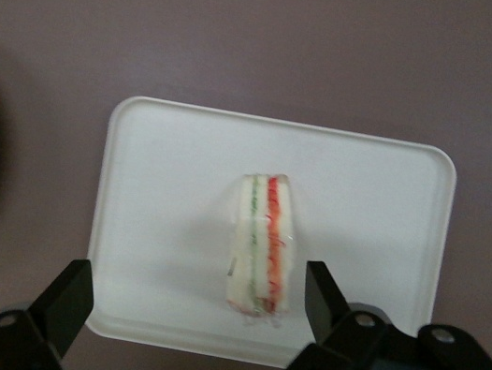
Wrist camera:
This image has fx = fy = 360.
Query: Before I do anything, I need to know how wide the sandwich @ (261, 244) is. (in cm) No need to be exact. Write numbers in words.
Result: Six centimetres
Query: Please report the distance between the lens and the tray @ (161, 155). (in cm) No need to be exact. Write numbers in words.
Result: Forty centimetres
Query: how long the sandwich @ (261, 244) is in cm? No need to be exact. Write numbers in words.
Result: Thirteen centimetres
